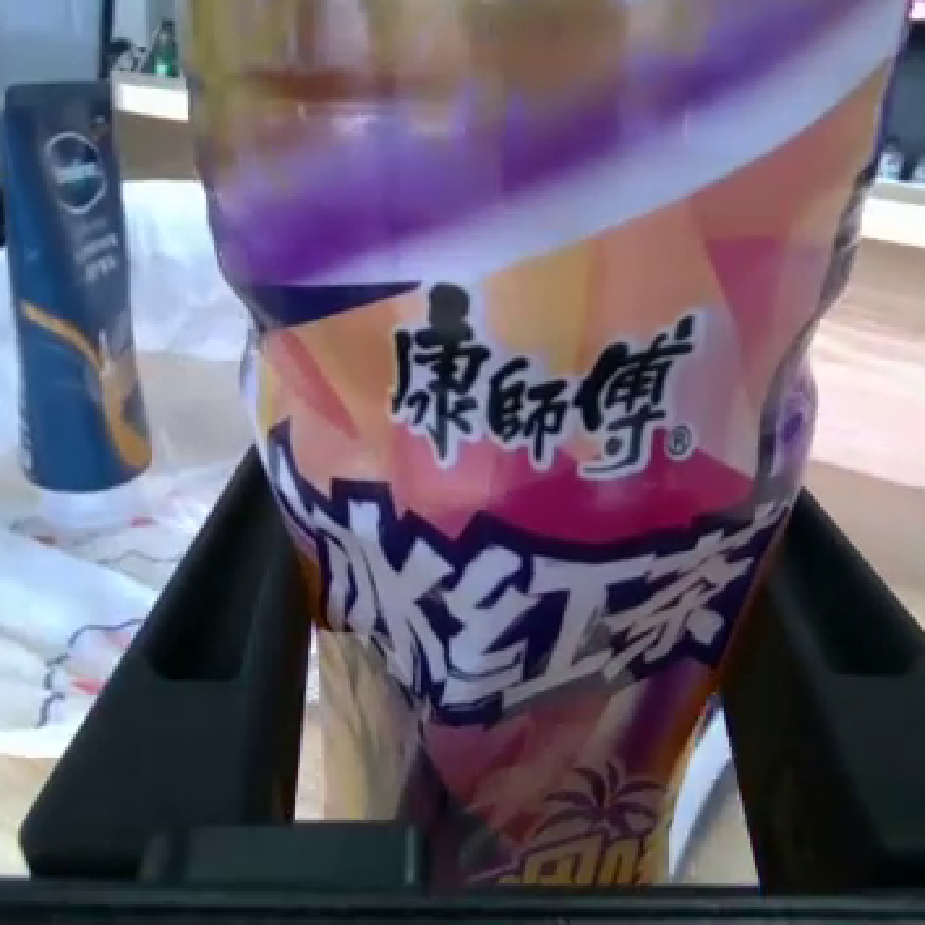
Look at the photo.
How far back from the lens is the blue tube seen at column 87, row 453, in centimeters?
around 40.8 centimeters
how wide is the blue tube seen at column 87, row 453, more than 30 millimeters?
yep
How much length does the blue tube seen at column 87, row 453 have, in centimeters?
around 18.1 centimeters
